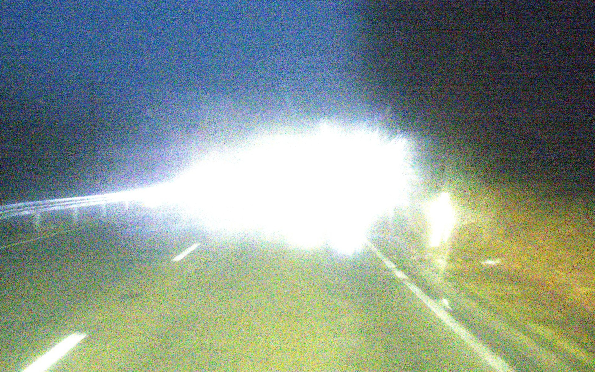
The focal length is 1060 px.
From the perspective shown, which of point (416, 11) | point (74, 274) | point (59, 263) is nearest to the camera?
point (74, 274)

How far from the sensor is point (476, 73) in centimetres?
2542

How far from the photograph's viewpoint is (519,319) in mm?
9779

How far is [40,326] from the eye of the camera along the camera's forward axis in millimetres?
9900

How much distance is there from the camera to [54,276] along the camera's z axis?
1427 centimetres

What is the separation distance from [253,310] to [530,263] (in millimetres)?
4700

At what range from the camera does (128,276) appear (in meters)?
14.3

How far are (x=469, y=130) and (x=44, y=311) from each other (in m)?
15.6

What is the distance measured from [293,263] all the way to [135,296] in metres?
4.86

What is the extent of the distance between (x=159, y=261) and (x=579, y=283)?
7.32 m

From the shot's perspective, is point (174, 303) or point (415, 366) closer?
point (415, 366)

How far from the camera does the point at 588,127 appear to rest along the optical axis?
21.1 metres

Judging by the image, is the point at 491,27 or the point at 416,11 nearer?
the point at 491,27

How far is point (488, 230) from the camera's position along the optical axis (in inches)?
738

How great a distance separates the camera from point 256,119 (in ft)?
205

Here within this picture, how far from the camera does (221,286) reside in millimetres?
13181

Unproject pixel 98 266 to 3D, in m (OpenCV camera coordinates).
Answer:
(-3.01, 1.28, 16.24)

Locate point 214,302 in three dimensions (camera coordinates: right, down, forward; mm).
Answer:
(-898, 1322, 11717)

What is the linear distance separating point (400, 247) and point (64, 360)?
11273 millimetres

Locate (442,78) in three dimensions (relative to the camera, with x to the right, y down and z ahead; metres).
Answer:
(3.80, -2.68, 27.59)

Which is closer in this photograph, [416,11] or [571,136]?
[571,136]

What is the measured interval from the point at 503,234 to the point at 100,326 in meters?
9.14

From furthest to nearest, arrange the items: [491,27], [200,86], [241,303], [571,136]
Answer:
[200,86]
[491,27]
[571,136]
[241,303]
